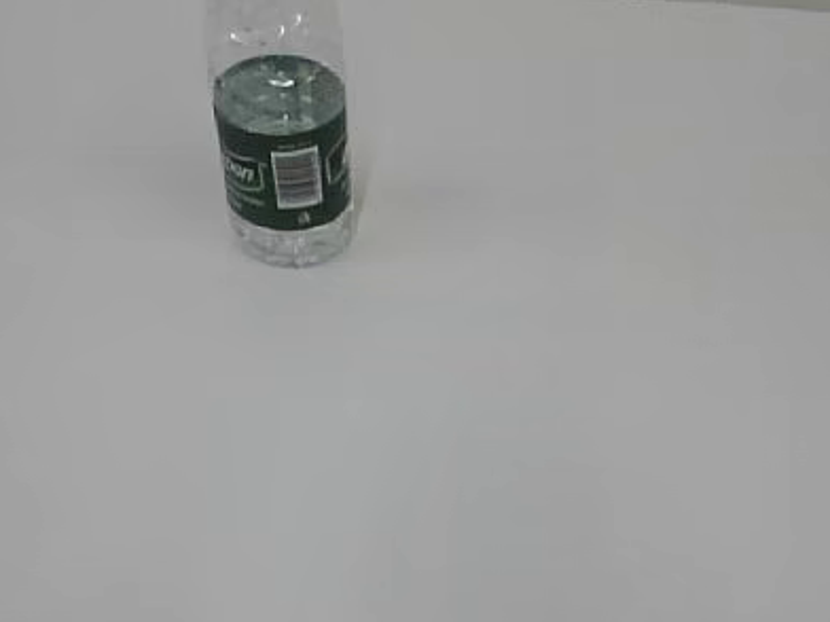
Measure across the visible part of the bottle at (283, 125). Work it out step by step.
Actual size ~ 5.4 cm
Edge pixels: (216, 133), (349, 119)
Apparent size = sqrt((349 - 216)**2 + (133 - 119)**2) = 134 px
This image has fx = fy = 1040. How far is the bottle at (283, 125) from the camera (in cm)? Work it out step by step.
Depth = focal length * actual size / apparent size = 1040 * 5.4 / 134 = 41.9 cm
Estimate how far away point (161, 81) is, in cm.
54.7
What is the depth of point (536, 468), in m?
0.41
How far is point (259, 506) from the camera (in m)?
0.39
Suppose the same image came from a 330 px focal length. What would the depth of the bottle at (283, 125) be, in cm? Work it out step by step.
Depth = focal length * actual size / apparent size = 330 * 5.4 / 134 = 13.3 cm
